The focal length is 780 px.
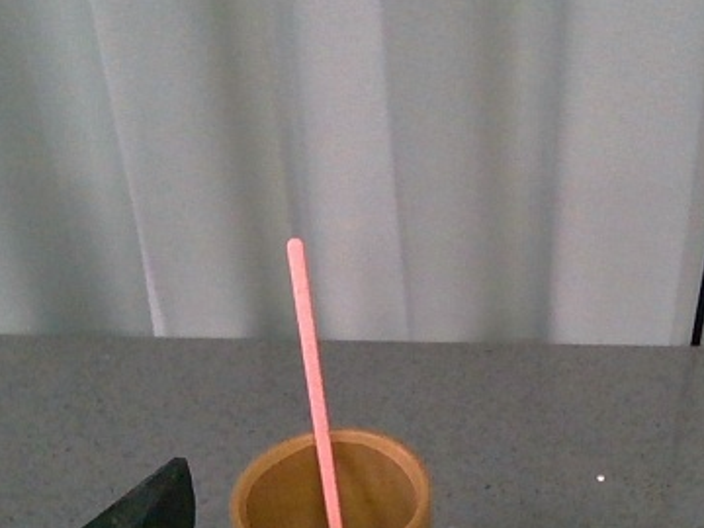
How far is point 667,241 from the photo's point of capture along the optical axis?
580mm

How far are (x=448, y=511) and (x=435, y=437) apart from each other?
0.074m

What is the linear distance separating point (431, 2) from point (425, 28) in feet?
0.056

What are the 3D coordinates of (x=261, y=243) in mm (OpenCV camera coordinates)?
(-74, -16, 662)

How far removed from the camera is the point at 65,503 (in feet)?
1.689

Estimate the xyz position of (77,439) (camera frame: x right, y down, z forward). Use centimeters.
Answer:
(-19.6, 12.6, 57.5)

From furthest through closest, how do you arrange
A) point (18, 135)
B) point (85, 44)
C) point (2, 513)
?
point (18, 135)
point (85, 44)
point (2, 513)

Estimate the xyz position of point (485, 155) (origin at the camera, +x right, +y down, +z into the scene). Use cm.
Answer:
(10.2, -8.2, 58.7)

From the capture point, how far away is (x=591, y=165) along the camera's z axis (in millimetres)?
564

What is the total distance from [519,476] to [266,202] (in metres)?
0.300

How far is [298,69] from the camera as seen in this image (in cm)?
57.1

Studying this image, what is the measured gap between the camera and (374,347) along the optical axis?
655mm

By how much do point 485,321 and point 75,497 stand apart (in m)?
0.341

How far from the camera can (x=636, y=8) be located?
0.504 m

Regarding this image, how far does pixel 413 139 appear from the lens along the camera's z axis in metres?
0.572

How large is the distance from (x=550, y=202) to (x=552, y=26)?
131 mm

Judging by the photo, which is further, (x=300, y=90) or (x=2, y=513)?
(x=300, y=90)

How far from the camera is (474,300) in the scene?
2.116 feet

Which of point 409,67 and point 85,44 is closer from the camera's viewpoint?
point 409,67

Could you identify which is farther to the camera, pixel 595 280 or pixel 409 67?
pixel 595 280

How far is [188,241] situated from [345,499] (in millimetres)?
341

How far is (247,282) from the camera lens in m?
0.670

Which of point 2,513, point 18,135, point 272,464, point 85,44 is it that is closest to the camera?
point 272,464
